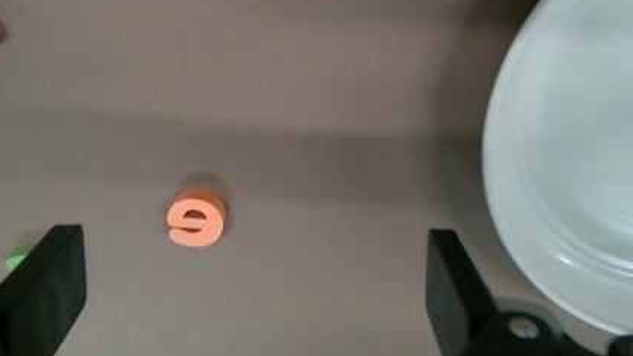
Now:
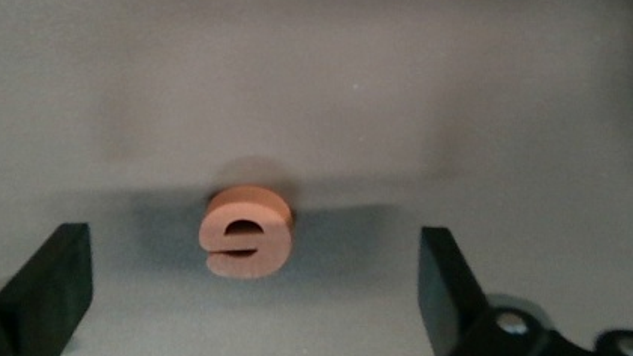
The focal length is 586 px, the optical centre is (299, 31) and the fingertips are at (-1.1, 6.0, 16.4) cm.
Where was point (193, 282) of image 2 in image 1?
[158, 246]
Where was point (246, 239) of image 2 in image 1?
[195, 221]
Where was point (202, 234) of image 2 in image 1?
[169, 216]
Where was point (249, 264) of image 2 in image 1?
[195, 237]
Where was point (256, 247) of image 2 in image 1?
[201, 227]
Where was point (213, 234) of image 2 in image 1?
[175, 216]
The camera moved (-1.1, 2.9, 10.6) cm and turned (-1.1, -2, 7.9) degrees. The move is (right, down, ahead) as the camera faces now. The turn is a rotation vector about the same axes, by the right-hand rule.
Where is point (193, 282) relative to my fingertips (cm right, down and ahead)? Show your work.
Same point in image 1: (158, 246)
Lens distortion: small
Without the rotation = (158, 246) rotated by (1.1, 2, -7.9) degrees = (210, 248)
Disparity in y = 248 − 282 = -34 px
Pixels from centre = 248 − 31 = 217 px
Depth = (focal length × move down − pixels from centre × move ahead) / disparity = (586 × 2.9 − 217 × 10.6) / (-34) = (1699.4 − 2300.2) / (-34) = -600.8 / (-34) = 17.7 cm
Right of the camera = (x − centre x) × depth / focal length = (193 − 299) × 17.7 / 586 = -3.2 cm
Down from the camera = (y − centre y) × depth / focal length = (282 − 31) × 17.7 / 586 = 7.6 cm
From the fingertips = (right, down, depth) − fingertips = (-3.2, 7.6, 17.7) − (-1.1, 6.0, 16.4) = (-2.1, 1.6, 1.3) cm
Is that point where the fingertips would close? maybe
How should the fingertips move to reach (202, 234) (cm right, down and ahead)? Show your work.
Same point in image 1: (169, 216)
Lens distortion: small
Without the rotation = (169, 216) rotated by (1.1, 2, -7.9) degrees = (216, 217)
Disparity in y = 217 − 234 = -17 px
Pixels from centre = 217 − 31 = 186 px
Depth = (focal length × move down − pixels from centre × move ahead) / disparity = (586 × 2.9 − 186 × 10.6) / (-17) = (1699.4 − 1971.6) / (-17) = -272.2 / (-17) = 16.0 cm
Right of the camera = (x − centre x) × depth / focal length = (202 − 299) × 16.0 / 586 = -2.6 cm
Down from the camera = (y − centre y) × depth / focal length = (234 − 31) × 16.0 / 586 = 5.5 cm
From the fingertips = (right, down, depth) − fingertips = (-2.6, 5.5, 16.0) − (-1.1, 6.0, 16.4) = (-1.5, -0.5, -0.4) cm
Is that point where the fingertips would close? yes
